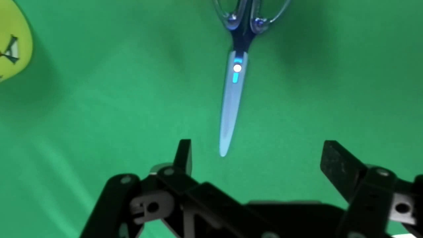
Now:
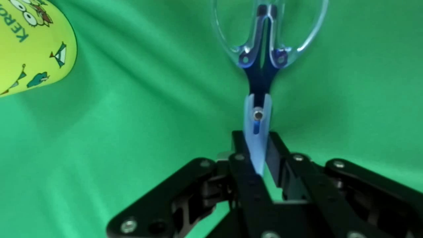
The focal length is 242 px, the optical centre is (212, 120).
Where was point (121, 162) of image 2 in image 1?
[99, 154]
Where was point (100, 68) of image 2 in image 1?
[63, 60]
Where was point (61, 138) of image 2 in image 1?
[32, 133]
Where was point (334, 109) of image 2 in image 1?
[319, 105]
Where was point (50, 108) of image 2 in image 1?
[13, 102]
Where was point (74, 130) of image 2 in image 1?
[45, 124]
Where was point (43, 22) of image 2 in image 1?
out of view
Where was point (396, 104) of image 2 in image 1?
[383, 100]
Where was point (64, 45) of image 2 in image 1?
[15, 38]
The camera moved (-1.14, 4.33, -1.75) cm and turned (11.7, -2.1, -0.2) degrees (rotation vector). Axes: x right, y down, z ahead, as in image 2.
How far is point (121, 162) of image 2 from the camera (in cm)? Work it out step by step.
Same point in image 1: (99, 154)
Lens distortion: small
With the camera's turn undone = (99, 154) rotated by (-11.7, 2.1, 0.2) degrees = (104, 205)
Disparity in y = 205 - 162 = 43 px
Pixels from centre = 205 - 120 = 85 px
Depth = (focal length · move down - pixels from centre · move ahead) / disparity = (242 · 4.33 - 85 · (-1.75)) / 43 = (1047.86 - (-148.75)) / 43 = 1196.61 / 43 = 27.8 cm
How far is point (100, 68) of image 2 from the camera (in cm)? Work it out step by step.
Same point in image 1: (63, 60)
Lens distortion: small
With the camera's turn undone = (63, 60) rotated by (-11.7, 2.1, 0.2) degrees = (79, 111)
Disparity in y = 111 - 68 = 43 px
Pixels from centre = 111 - 120 = -9 px
Depth = (focal length · move down - pixels from centre · move ahead) / disparity = (242 · 4.33 - (-9) · (-1.75)) / 43 = (1047.86 - 15.75) / 43 = 1032.11 / 43 = 24.0 cm
